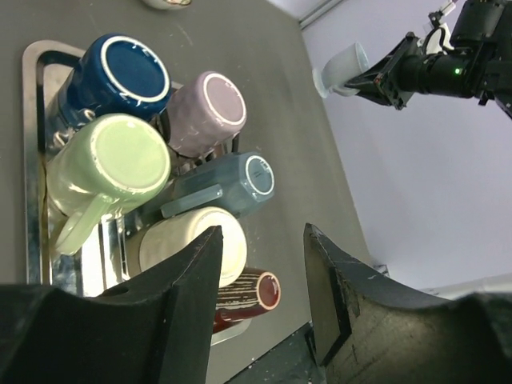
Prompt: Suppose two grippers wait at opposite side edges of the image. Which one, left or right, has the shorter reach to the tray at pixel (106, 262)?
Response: left

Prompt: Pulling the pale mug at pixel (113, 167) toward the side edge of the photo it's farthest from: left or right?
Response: right

